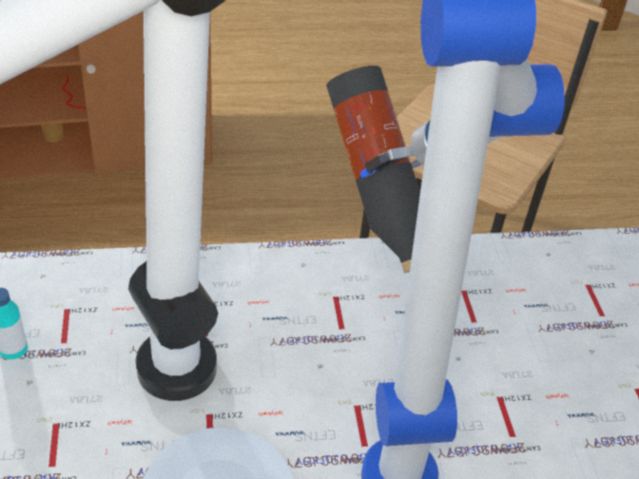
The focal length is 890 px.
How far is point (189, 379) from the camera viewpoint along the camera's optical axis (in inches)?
55.88

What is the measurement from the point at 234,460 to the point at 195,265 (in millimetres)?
314

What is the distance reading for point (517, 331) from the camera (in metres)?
1.59

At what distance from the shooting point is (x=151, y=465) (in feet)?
4.34

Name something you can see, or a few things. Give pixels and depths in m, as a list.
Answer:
- bottle (369, 140): 1.313 m

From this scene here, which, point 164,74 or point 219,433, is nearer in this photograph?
point 164,74

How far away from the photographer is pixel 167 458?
1.34m

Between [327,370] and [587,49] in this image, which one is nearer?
[327,370]

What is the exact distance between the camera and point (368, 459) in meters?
1.34

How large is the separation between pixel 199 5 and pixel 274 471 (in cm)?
71.2

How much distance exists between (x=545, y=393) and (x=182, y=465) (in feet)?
2.01

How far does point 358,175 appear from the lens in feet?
4.36

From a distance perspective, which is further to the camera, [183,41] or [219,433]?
[219,433]

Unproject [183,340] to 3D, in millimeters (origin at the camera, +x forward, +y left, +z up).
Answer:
(1341, 208, -154)

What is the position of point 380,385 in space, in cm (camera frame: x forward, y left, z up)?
(122.8, -8.5, -20.2)

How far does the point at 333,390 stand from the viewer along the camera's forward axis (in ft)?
4.82

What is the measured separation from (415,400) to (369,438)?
0.837 ft

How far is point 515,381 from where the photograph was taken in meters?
1.51
